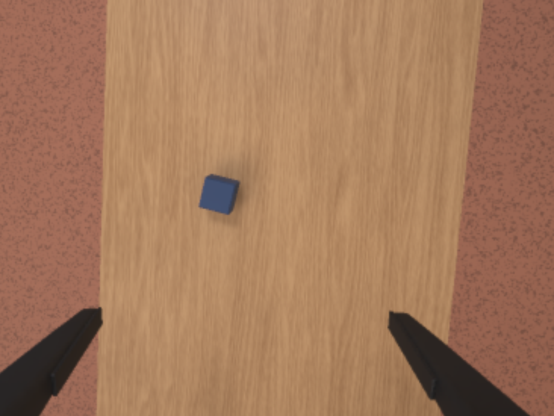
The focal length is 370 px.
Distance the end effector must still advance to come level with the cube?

around 11.6 centimeters

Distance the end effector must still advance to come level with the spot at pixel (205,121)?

around 14.5 centimeters

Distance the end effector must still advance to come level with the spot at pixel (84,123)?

around 15.7 centimeters

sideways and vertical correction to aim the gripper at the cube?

2.0 centimeters to the left; 1.6 centimeters up

